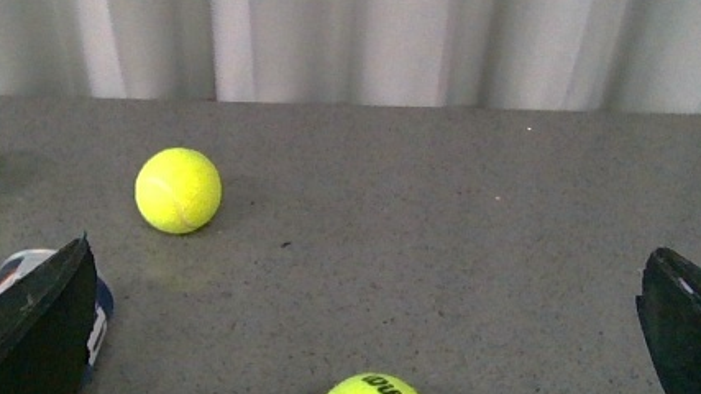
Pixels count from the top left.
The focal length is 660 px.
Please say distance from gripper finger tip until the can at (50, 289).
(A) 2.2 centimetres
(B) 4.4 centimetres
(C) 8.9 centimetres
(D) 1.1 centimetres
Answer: B
